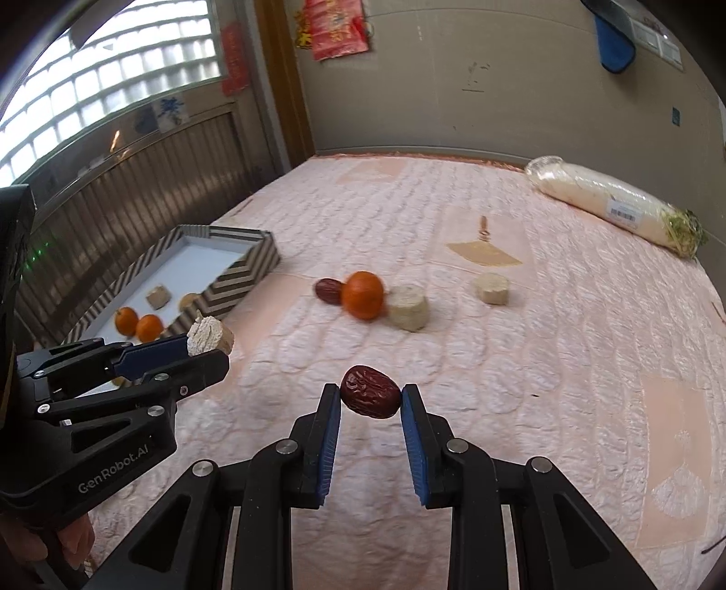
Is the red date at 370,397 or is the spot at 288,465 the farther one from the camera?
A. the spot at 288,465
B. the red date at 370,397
B
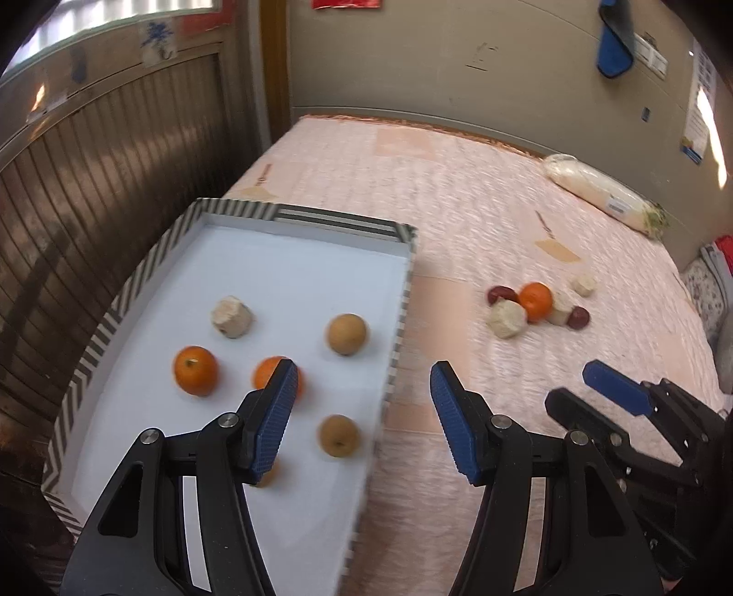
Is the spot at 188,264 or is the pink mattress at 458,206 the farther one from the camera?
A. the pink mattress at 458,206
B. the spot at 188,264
A
